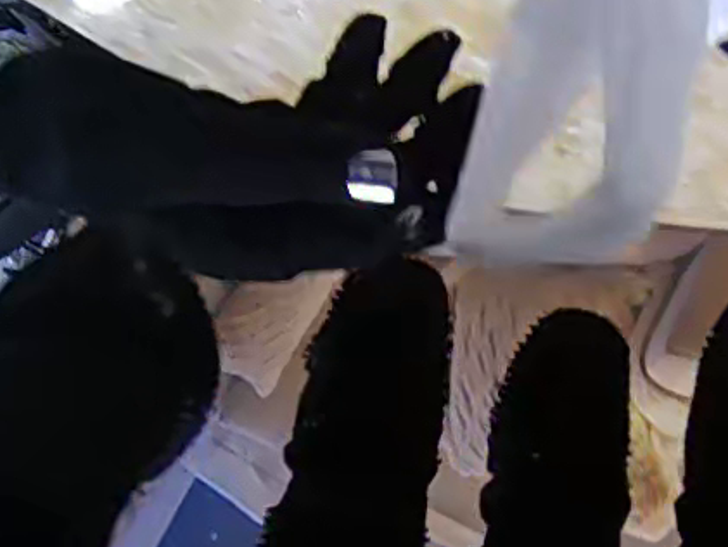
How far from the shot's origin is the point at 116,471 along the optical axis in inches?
2.98

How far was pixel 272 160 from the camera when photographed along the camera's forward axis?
302 millimetres

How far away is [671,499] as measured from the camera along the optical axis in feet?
1.649

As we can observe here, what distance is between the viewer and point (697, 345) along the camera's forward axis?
553 mm

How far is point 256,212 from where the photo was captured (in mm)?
311

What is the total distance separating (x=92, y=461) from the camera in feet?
0.242

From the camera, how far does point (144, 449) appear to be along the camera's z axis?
0.259 feet

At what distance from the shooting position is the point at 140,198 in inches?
11.91

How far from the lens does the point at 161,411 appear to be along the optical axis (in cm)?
8.1
